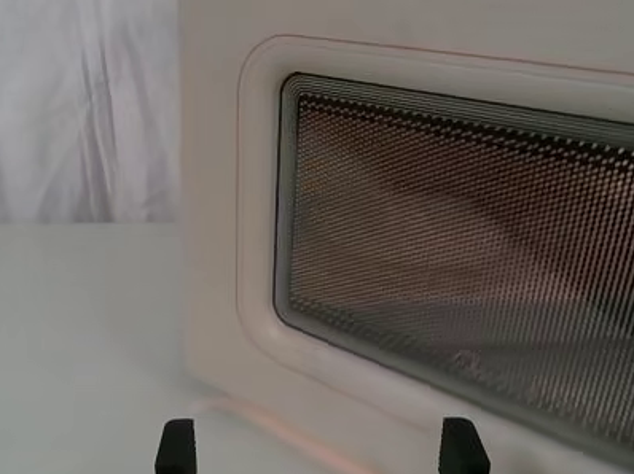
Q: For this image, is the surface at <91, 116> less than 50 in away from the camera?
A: Yes
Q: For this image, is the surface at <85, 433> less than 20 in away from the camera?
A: Yes
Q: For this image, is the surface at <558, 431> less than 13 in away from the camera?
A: Yes
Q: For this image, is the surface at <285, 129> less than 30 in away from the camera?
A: Yes
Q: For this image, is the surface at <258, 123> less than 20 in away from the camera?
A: Yes
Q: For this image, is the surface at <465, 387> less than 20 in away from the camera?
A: Yes
